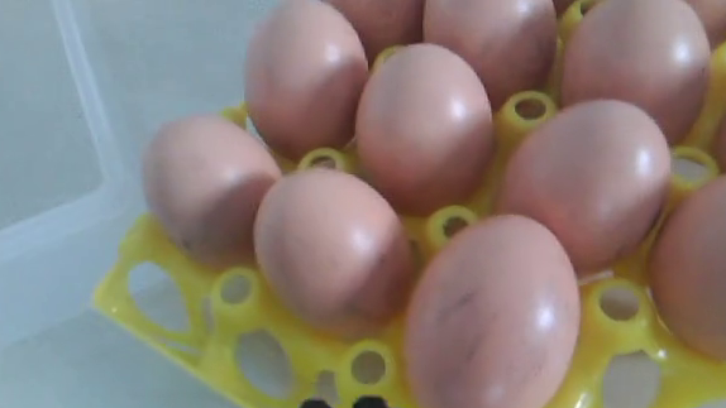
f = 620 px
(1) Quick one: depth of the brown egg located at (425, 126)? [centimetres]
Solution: 17.6cm
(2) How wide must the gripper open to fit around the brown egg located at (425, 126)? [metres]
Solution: 0.041m
